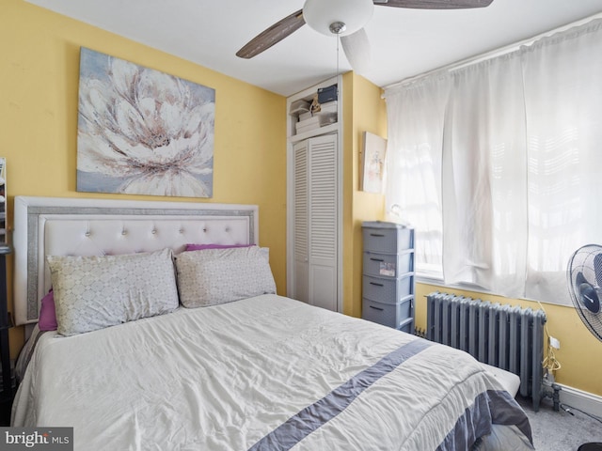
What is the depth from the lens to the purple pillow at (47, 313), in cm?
150.0
